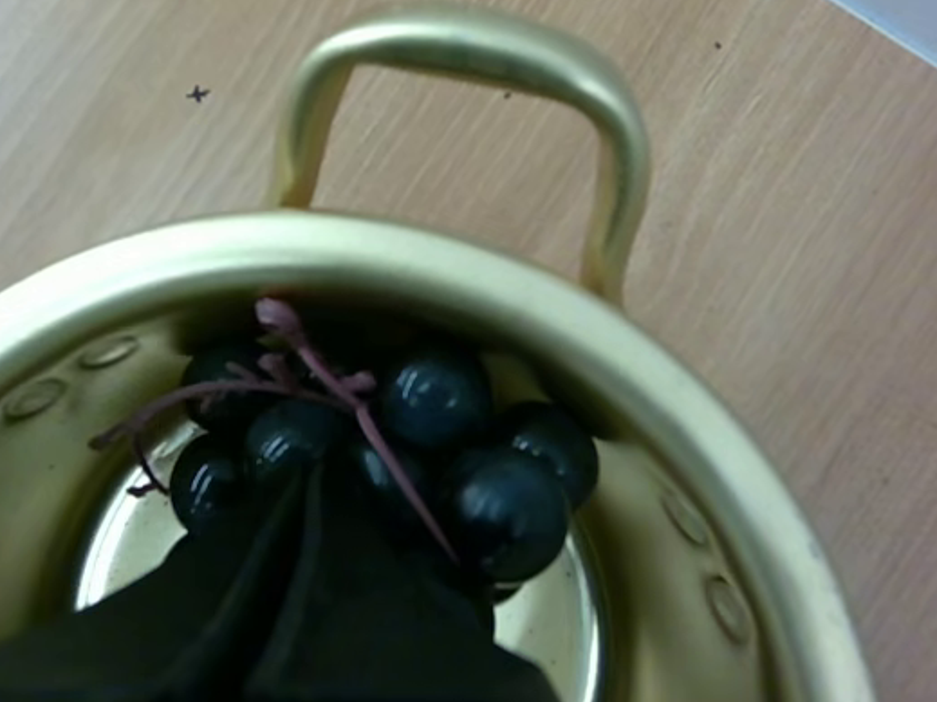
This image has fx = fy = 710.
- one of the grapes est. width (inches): 0.7
